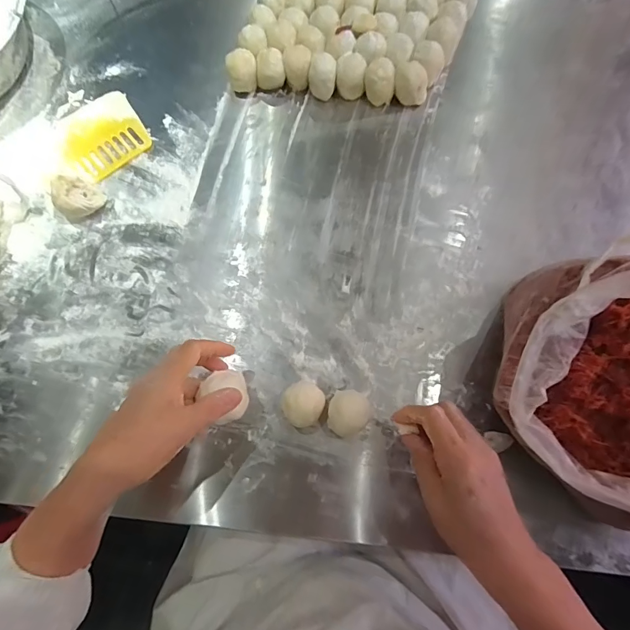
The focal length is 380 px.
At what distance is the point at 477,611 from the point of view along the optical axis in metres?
0.41

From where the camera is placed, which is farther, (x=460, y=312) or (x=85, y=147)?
(x=85, y=147)

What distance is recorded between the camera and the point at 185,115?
529 millimetres

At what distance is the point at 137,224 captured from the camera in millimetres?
480

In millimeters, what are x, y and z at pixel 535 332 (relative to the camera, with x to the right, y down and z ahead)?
(185, 16, 324)

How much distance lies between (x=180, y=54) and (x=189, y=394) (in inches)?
20.20

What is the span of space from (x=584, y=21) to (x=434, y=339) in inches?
21.89

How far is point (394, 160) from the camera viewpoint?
0.52 m

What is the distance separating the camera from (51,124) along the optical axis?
52.4 cm

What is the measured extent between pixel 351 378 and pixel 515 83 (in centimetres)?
50.8

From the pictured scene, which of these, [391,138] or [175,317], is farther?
[391,138]

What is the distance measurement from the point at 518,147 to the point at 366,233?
0.25 m

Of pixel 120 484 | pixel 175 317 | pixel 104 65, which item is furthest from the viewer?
pixel 104 65

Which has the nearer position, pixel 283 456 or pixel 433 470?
pixel 433 470

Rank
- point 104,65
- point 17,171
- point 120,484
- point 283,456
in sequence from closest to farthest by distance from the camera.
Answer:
1. point 120,484
2. point 283,456
3. point 17,171
4. point 104,65

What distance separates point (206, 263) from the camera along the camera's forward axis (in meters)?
0.46

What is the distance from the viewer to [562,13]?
0.60m

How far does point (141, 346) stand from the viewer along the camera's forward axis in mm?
437

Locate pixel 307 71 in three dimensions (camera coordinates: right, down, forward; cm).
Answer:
(-1.0, -32.3, 51.4)

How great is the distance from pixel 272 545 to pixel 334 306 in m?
0.29

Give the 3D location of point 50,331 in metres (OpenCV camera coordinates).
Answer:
(-0.312, 0.020, 0.440)

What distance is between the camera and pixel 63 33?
57.2 centimetres

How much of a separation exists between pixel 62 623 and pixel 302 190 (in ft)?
1.58
